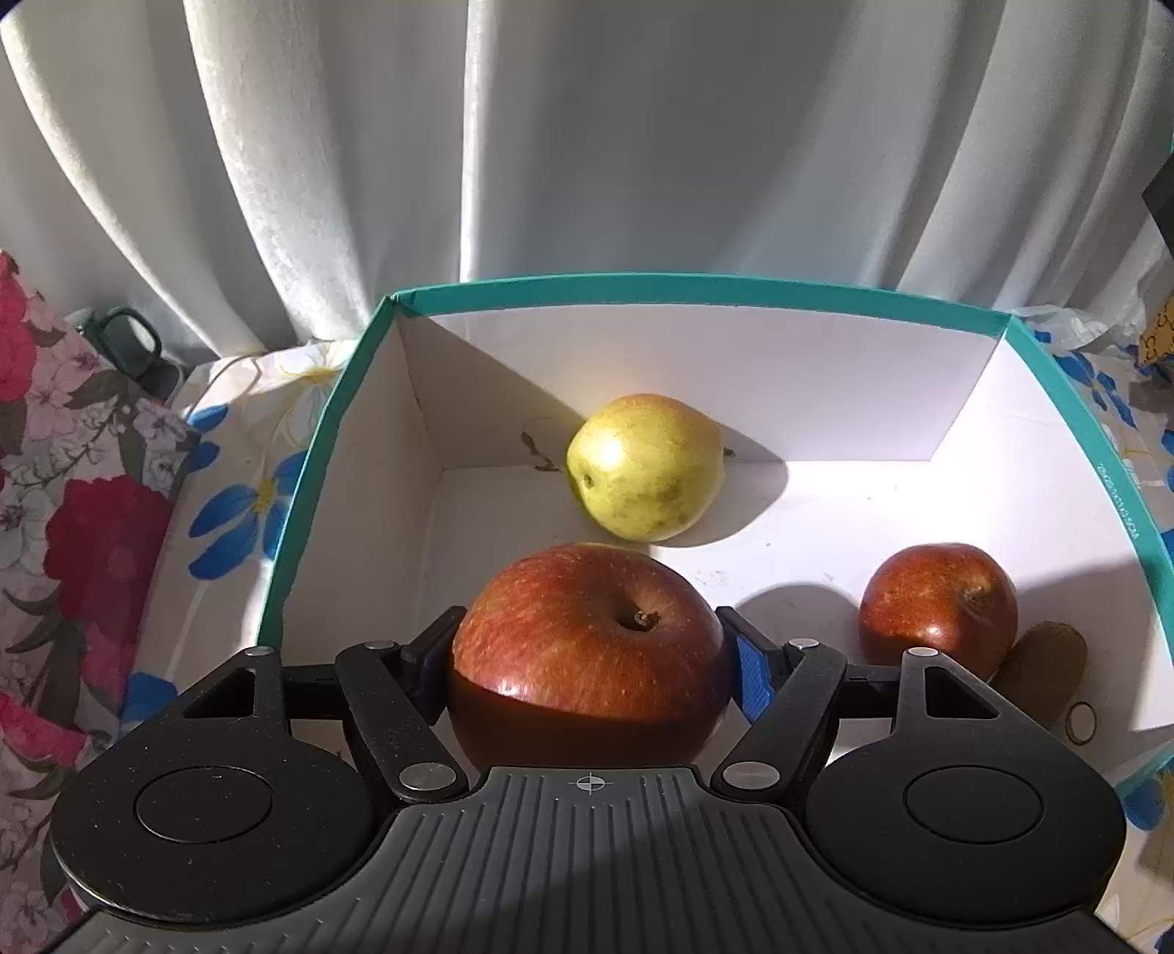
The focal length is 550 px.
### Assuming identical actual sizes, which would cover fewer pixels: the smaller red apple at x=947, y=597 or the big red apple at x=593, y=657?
The smaller red apple

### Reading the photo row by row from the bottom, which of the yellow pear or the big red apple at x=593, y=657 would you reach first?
The big red apple

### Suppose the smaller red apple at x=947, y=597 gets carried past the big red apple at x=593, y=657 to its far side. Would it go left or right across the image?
Left

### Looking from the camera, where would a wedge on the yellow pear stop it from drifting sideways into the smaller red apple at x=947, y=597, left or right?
Right

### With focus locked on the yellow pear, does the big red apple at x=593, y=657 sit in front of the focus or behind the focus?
In front of the focus

